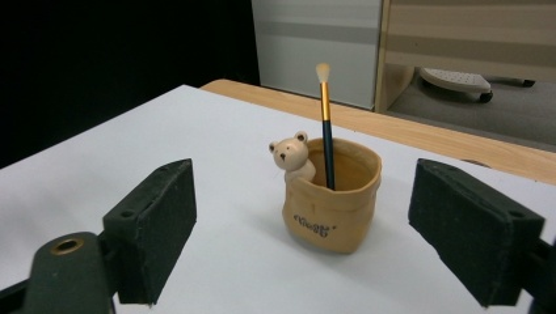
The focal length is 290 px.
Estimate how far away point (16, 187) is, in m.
0.381
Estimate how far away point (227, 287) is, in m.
0.236
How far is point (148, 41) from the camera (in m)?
1.186
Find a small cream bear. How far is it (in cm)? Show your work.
Pixel: (290, 151)
Endpoints: (287, 139), (302, 176)
Size in pixels = √((302 − 287)² + (176 − 139)²) = 40 px
True size ≈ 3.1 cm
Depth = focal length × true size ÷ size in pixels = 290 × 3.1 ÷ 40 = 22.5 cm
